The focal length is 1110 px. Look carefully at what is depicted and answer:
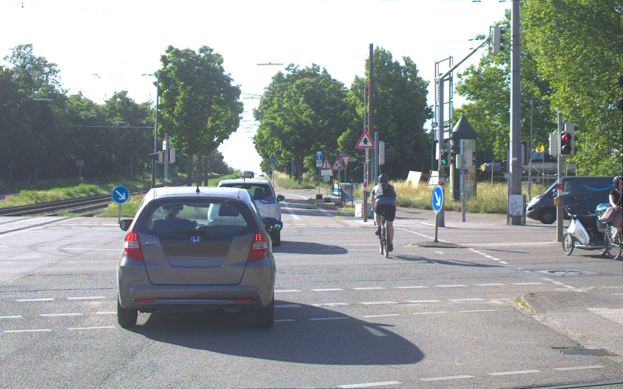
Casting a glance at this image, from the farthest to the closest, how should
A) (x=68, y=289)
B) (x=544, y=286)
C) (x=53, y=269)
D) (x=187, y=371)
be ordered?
(x=53, y=269) > (x=544, y=286) > (x=68, y=289) > (x=187, y=371)

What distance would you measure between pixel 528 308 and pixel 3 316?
22.1ft

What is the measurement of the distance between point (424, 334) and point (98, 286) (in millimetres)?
6448

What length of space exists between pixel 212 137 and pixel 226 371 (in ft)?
190

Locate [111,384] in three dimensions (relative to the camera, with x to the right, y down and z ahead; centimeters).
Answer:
(-159, 154, 891)

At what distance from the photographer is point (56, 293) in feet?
52.5

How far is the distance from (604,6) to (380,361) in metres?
49.3

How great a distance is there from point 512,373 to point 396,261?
12.9m

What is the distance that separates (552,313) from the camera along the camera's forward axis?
554 inches

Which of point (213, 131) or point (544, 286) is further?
point (213, 131)

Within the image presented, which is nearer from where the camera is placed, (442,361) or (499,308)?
(442,361)

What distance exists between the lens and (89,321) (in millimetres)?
12790

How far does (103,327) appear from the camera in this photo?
12.3 meters

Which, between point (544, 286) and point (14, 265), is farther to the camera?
point (14, 265)

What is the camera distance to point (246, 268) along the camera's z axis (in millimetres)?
11044

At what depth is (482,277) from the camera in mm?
19260

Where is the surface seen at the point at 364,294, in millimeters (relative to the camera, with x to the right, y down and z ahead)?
(810, 1512, 16304)

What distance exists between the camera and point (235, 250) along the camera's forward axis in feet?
36.2

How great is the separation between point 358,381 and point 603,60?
167 ft

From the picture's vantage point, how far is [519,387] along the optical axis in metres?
8.93

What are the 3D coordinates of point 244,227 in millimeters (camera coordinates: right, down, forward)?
(-725, 405, 12431)

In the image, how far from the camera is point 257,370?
31.7ft

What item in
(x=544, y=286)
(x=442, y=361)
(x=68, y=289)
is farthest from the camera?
(x=544, y=286)
